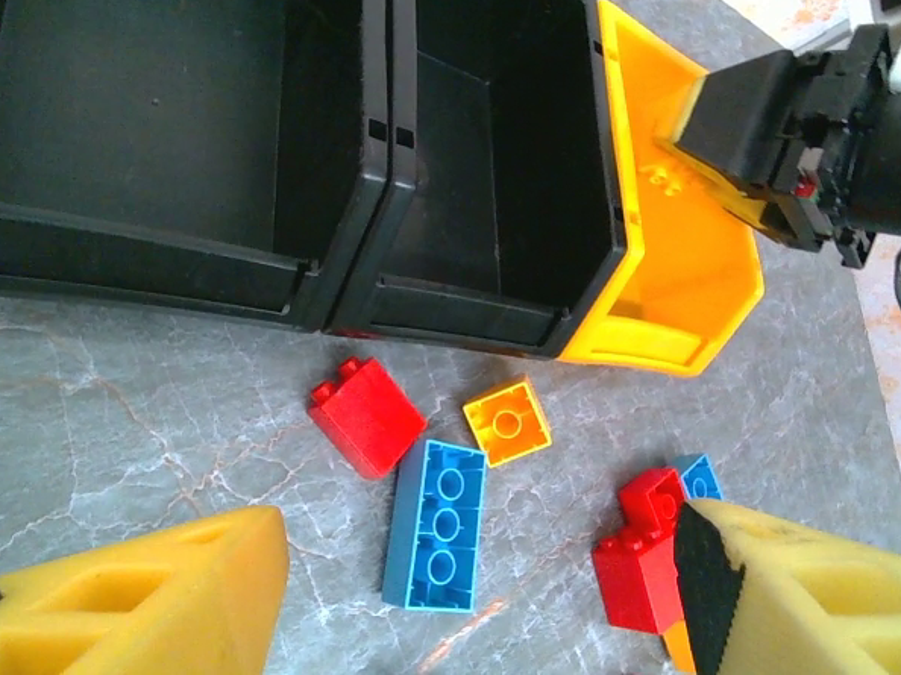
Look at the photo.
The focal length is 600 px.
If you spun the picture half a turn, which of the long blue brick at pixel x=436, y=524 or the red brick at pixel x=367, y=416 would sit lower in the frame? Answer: The red brick.
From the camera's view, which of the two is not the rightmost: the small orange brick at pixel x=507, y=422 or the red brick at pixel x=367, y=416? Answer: The red brick.
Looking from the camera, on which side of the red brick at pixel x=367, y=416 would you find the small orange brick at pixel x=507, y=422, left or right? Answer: Right.
